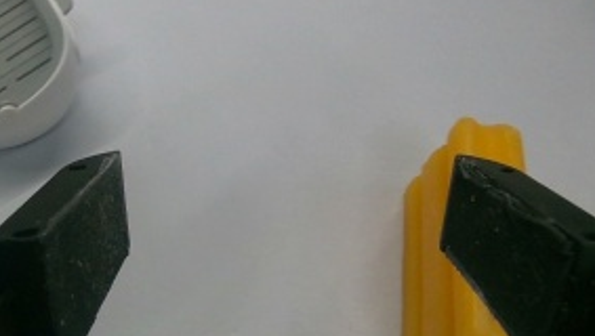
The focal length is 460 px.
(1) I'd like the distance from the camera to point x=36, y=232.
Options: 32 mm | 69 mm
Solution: 69 mm
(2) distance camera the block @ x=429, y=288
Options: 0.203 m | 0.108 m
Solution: 0.203 m
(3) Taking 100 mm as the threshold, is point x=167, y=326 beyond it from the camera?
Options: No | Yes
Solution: Yes
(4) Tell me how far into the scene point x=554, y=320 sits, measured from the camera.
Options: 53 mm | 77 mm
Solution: 77 mm
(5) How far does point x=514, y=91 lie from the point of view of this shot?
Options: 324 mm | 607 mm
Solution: 324 mm
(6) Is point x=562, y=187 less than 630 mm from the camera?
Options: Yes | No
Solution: Yes
